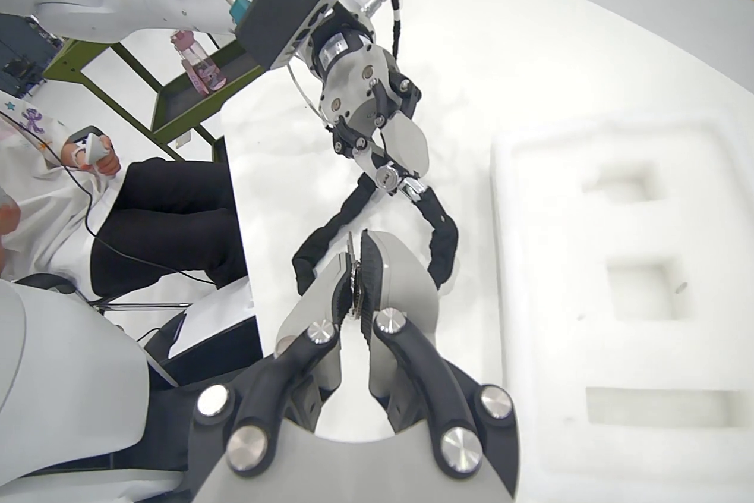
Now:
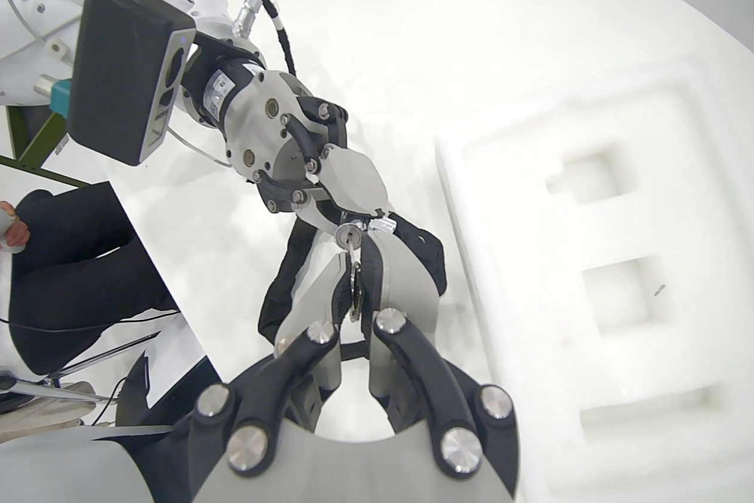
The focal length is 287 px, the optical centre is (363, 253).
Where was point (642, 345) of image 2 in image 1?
[660, 337]
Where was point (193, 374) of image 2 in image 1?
[219, 338]
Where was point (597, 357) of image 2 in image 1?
[612, 339]
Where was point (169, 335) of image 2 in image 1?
[211, 299]
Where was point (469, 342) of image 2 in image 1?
[487, 318]
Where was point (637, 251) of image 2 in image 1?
[661, 250]
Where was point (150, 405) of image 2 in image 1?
[170, 356]
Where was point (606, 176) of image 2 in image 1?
[638, 189]
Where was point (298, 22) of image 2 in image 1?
[403, 61]
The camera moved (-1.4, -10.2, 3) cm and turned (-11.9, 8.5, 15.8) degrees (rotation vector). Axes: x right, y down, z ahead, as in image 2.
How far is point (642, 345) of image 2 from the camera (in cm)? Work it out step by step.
Same point in image 1: (660, 337)
Lens distortion: too large to triangulate
Depth by eye ≈ 18.3 cm
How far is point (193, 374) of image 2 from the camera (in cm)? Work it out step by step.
Same point in image 1: (219, 338)
Lens distortion: small
With the camera's turn undone = (219, 338) rotated by (11.9, -8.5, -15.8) degrees = (194, 323)
Disparity in y = 323 - 374 = -51 px
Pixels from centre = 323 - 253 = 70 px
Depth = (focal length × move down - pixels from centre × move ahead) / disparity = (287 × (-10.2) - 70 × 3) / (-51) = (-2927.4 - 210) / (-51) = -3137.4 / (-51) = 61.5 cm
